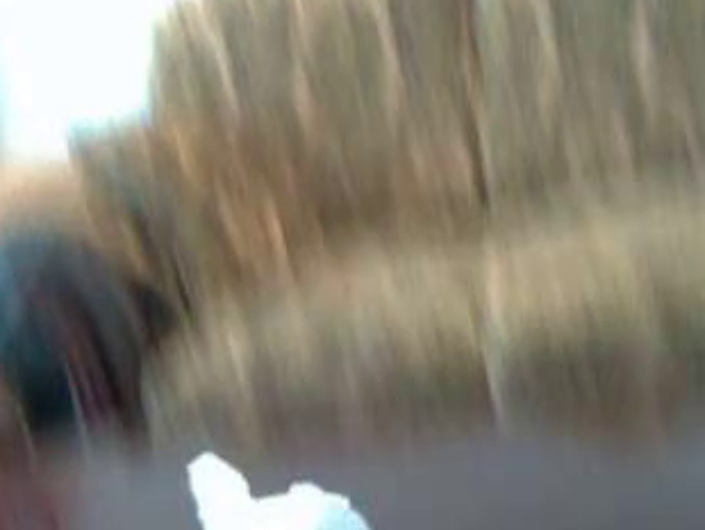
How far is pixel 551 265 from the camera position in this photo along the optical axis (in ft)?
3.956

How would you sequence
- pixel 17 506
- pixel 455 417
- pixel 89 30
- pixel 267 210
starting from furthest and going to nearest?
pixel 89 30 > pixel 267 210 > pixel 455 417 > pixel 17 506

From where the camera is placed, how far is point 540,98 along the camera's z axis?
1563 mm

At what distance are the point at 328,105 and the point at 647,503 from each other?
3.844 feet

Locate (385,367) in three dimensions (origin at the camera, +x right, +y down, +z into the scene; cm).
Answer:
(4.4, 11.0, 106.8)

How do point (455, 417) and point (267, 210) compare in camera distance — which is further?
point (267, 210)

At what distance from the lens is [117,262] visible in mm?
1192

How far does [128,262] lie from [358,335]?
0.402 meters

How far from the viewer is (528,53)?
1570mm

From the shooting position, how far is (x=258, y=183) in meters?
1.526

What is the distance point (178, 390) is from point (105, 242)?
0.232 metres

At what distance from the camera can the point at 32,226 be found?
1153 millimetres

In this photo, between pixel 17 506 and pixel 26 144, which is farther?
pixel 26 144

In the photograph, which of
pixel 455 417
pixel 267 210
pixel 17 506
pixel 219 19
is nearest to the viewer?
pixel 17 506

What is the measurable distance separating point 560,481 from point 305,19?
119.2 cm

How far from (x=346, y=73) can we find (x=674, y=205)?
0.649 m

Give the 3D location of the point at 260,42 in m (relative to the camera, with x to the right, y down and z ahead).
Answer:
(-0.206, -0.362, 1.649)

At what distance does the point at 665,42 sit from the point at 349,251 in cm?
64.2

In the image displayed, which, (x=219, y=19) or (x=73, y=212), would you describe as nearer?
(x=73, y=212)

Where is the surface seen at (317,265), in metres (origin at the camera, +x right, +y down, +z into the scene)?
(-0.074, 0.001, 1.490)

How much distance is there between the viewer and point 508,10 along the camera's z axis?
5.195 ft

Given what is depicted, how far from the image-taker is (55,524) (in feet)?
2.128

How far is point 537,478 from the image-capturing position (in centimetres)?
60.0
